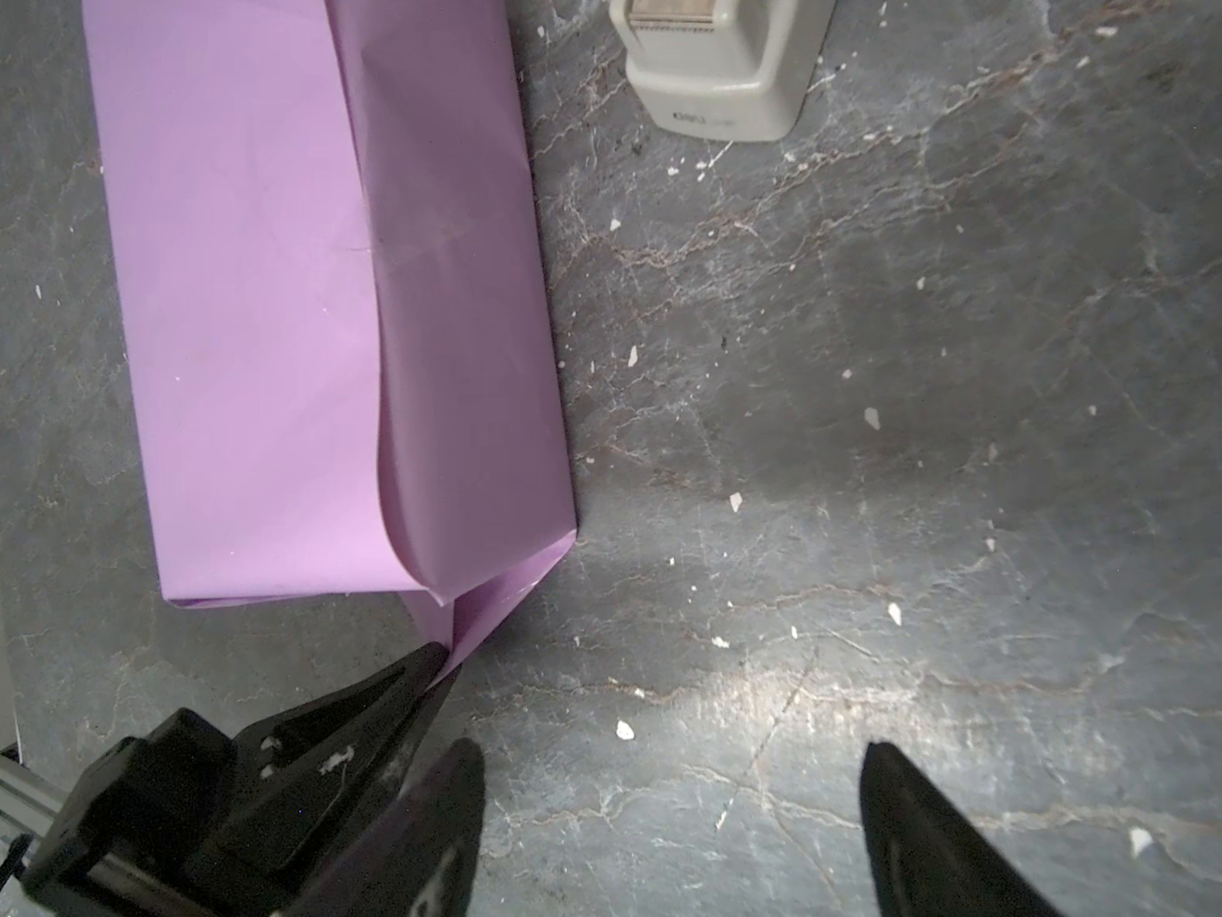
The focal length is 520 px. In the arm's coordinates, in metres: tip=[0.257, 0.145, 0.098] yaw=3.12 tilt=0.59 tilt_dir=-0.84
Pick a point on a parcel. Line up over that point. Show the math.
Parcel: at (285, 323)
Spot straight below the gripper: (781, 614)
Error right in the image ≈ -0.128 m
Error up in the image ≈ 0.087 m
Image right, in the arm's axes = (cos(yaw), sin(yaw)) = (cos(3.12), sin(3.12)) = (-1.000, 0.022)
Image up, in the arm's axes = (-sin(yaw), cos(yaw)) = (-0.022, -1.000)
Move = error right * image right + error up * image up = -0.128 * (-1.000, 0.022) + 0.087 * (-0.022, -1.000) = (0.126, -0.090) m
Goal = tip + move = (0.257, 0.145) + (0.126, -0.090) = (0.383, 0.055) m
Length of the move = sqrt(0.126^2 + (-0.090)^2) = 0.155 m
Lined up already (within 0.02 m)? 0.155 >= 0.02, so no
